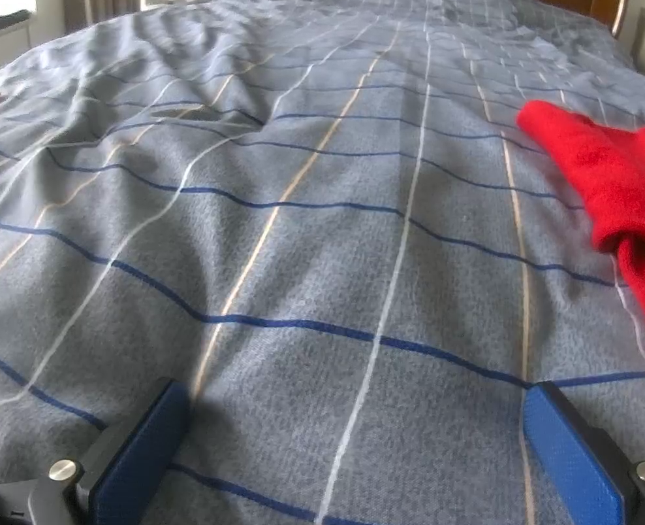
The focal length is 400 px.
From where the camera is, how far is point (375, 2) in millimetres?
1018

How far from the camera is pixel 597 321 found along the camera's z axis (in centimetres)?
10.5

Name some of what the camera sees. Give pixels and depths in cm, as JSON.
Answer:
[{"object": "grey checked bedspread", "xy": [293, 203], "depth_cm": 14.7}]

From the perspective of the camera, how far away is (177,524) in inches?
2.59

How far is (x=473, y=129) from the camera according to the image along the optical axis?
0.221m

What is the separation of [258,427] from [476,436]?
49 millimetres

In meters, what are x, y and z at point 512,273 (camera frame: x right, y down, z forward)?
(0.063, 0.003, 0.123)

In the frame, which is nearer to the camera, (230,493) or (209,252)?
(230,493)

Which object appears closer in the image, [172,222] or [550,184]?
[172,222]

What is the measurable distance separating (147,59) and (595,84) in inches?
22.14

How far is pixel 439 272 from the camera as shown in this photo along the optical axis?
12.1 centimetres

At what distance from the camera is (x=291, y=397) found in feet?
0.289

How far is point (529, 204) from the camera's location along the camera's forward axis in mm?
159

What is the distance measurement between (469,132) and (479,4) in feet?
3.792

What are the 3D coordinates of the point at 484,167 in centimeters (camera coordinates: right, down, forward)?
(7.9, -4.7, 18.4)

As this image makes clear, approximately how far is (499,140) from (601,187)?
0.236 ft

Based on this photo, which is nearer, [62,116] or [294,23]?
[62,116]

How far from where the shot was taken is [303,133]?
203 millimetres
